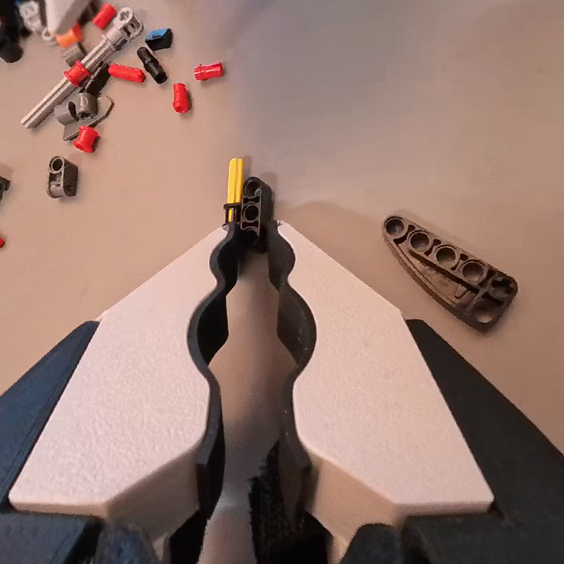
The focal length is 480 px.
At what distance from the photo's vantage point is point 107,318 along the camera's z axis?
94mm

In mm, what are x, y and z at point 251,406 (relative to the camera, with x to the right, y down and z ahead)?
(-11, 38, 146)

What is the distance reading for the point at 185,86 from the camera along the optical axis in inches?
6.98

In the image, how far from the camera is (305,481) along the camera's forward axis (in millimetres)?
71

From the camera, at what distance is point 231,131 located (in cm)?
16.8

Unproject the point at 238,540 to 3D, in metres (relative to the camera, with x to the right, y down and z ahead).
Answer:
(-0.014, 0.075, 0.139)

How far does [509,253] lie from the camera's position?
13.8 centimetres

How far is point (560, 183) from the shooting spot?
13.8 cm

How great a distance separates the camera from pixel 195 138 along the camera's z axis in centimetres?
17.2

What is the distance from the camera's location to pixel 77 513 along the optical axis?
0.061m

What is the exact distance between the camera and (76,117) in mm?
184
